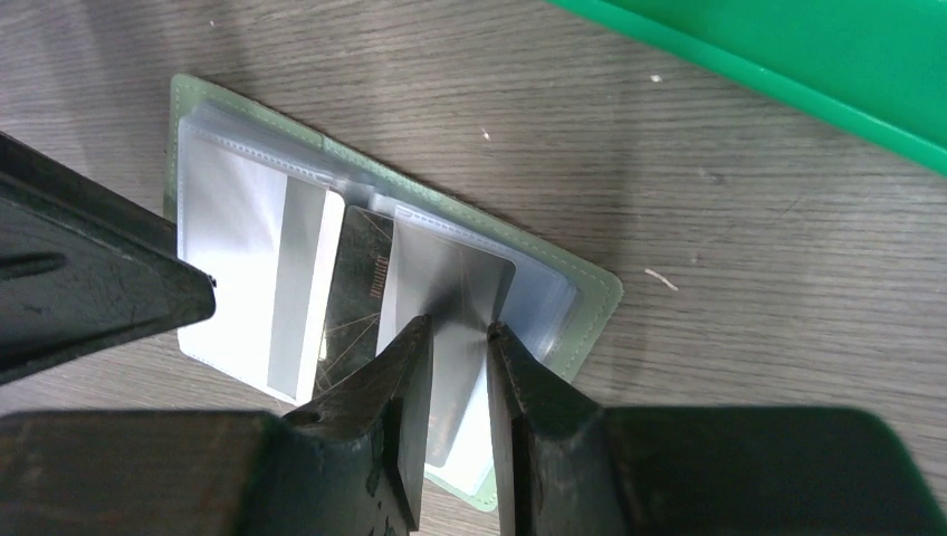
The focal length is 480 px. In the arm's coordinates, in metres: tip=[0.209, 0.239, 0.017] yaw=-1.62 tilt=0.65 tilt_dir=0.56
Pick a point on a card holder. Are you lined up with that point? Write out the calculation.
Card holder: pixel (581, 302)
Spot straight below the gripper: (460, 329)
Error right in the picture ≈ 0.035 m
Error up in the picture ≈ 0.013 m
Picture right, in the arm's axes = (cos(yaw), sin(yaw)) = (cos(-1.62), sin(-1.62)) = (-0.049, -0.999)
Picture up, in the arm's axes = (-sin(yaw), cos(yaw)) = (0.999, -0.049)
Move = error right × picture right + error up × picture up = 0.035 × (-0.049, -0.999) + 0.013 × (0.999, -0.049) = (0.011, -0.036) m
New position = tip + move = (0.209, 0.239) + (0.011, -0.036) = (0.220, 0.203) m
Length of the move = √(0.011² + (-0.036)²) = 0.038 m
Lined up (within 0.02 m)? 0.038 ≥ 0.02, so no
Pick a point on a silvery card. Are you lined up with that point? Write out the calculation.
Silvery card: pixel (452, 268)
Spot straight below the gripper: (460, 329)
Error right in the picture ≈ -0.003 m
Error up in the picture ≈ 0.020 m
Picture right, in the arm's axes = (cos(yaw), sin(yaw)) = (cos(-1.62), sin(-1.62)) = (-0.049, -0.999)
Picture up, in the arm's axes = (-sin(yaw), cos(yaw)) = (0.999, -0.049)
Move = error right × picture right + error up × picture up = -0.003 × (-0.049, -0.999) + 0.020 × (0.999, -0.049) = (0.020, 0.002) m
New position = tip + move = (0.209, 0.239) + (0.020, 0.002) = (0.229, 0.241) m
Length of the move = √(0.020² + 0.002²) = 0.02010 m
Lined up (within 0.02 m)? 0.02010 ≥ 0.02, so no
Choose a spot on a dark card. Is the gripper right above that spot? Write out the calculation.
Dark card: pixel (360, 279)
Spot straight below the gripper: (460, 329)
Error right in the picture ≈ -0.034 m
Error up in the picture ≈ 0.013 m
Picture right, in the arm's axes = (cos(yaw), sin(yaw)) = (cos(-1.62), sin(-1.62)) = (-0.049, -0.999)
Picture up, in the arm's axes = (-sin(yaw), cos(yaw)) = (0.999, -0.049)
Move = error right × picture right + error up × picture up = -0.034 × (-0.049, -0.999) + 0.013 × (0.999, -0.049) = (0.015, 0.033) m
New position = tip + move = (0.209, 0.239) + (0.015, 0.033) = (0.224, 0.272) m
Length of the move = √(0.015² + 0.033²) = 0.036 m
Lined up (within 0.02 m)? 0.036 ≥ 0.02, so no
